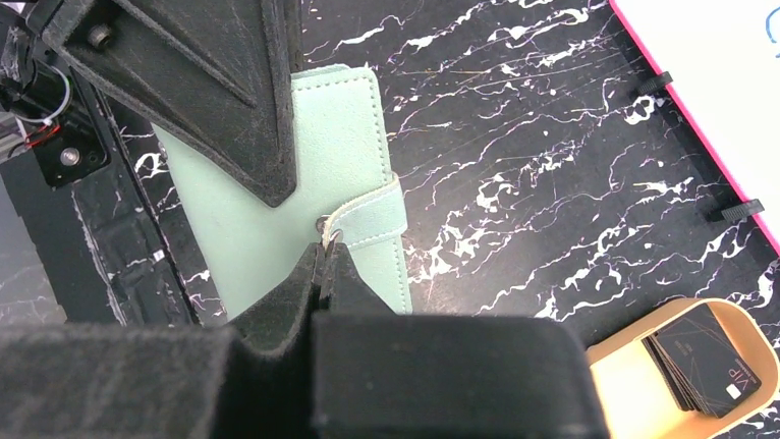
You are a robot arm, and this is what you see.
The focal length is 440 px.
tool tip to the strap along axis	0.014 meters
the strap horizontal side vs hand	Right
